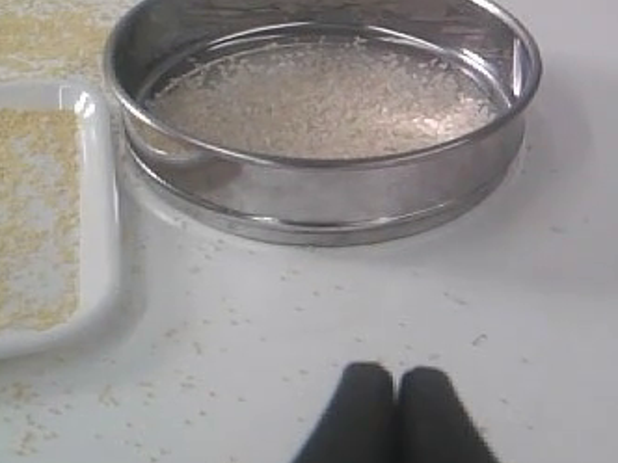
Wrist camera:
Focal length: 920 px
What's the distance to the white tray seen at (92, 212) from the camera position? I need it in mm. Reply in plain English.
It's 417 mm away.
Tell me how far it is between the surface at (263, 162) and the white tray seen at (92, 212). I need it in mm. Reply in plain English.
Somewhere around 89 mm.
In this photo, does the sieve seen at (322, 95) lie less than 1000 mm from the point the shot was taken from? Yes or no?
Yes.
What's the depth to the surface at (362, 296)? I need it in mm. Reply in plain English.
Depth: 378 mm.
Is the surface at (462, 127) in front of the surface at (416, 186), as seen from the camera? Yes or no?
No.
What depth would a depth sensor at the camera report for the surface at (263, 162)? I need it in mm. Reply in plain English.
Roughly 377 mm.
What's the distance to the surface at (220, 367) from the camera position? I need it in mm. Reply in plain English.
Maybe 351 mm.
Tell me which of the surface at (214, 10) and the surface at (497, 443) is more distant from the lens. Reply in plain English.
The surface at (214, 10), it's more distant.
